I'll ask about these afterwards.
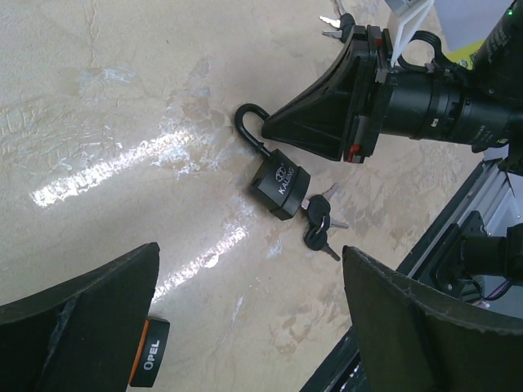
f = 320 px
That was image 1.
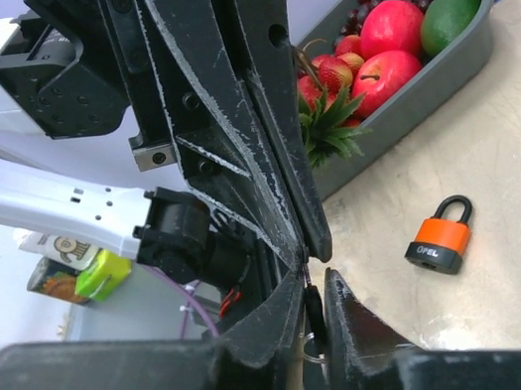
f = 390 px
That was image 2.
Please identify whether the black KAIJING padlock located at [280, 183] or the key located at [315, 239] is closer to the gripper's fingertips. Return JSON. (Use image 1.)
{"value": "black KAIJING padlock"}
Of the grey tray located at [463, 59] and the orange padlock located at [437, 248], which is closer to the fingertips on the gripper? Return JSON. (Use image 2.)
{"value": "orange padlock"}
